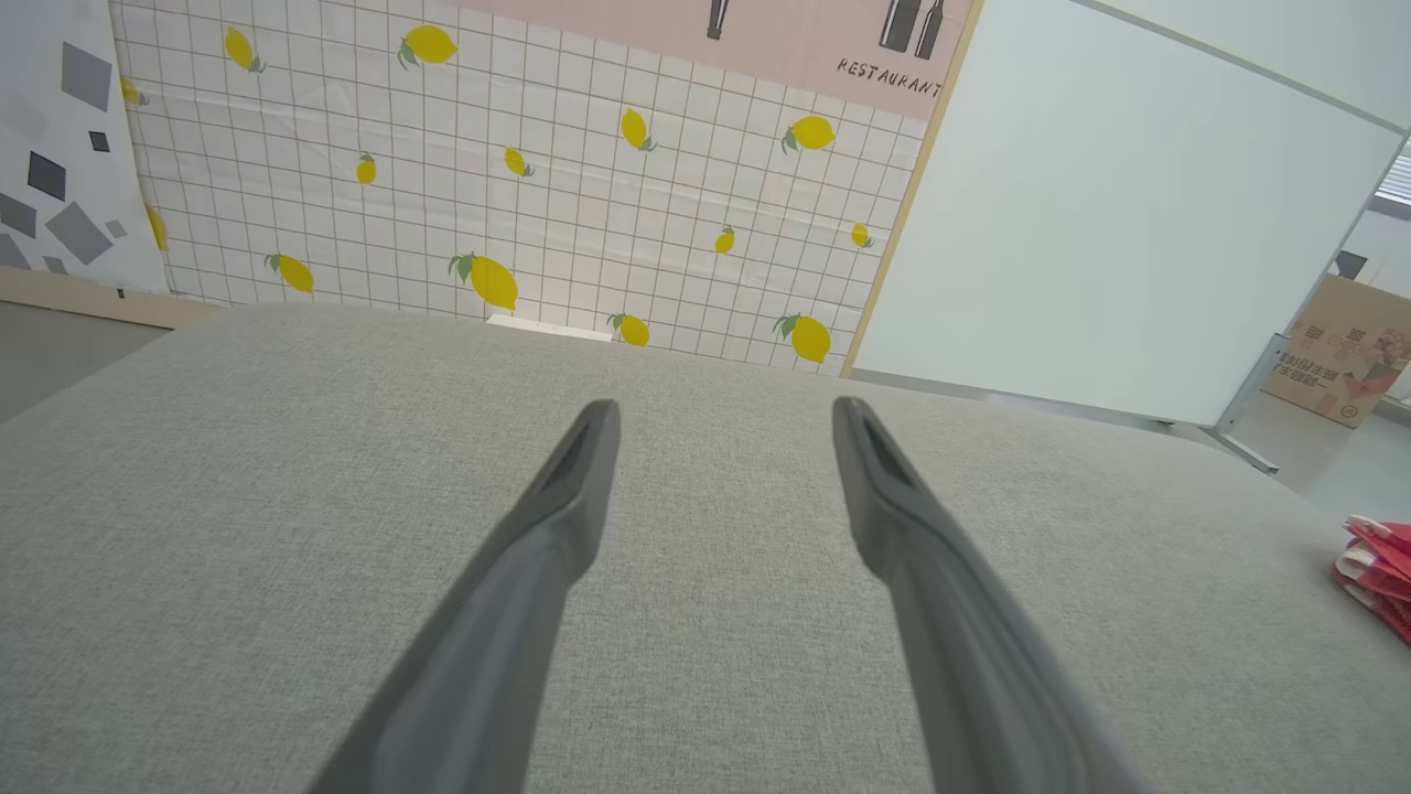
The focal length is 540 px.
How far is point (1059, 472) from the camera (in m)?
0.43
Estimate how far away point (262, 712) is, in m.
0.18
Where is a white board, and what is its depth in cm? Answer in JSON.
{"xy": [1143, 191], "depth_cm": 106.3}
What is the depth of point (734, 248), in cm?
93.2
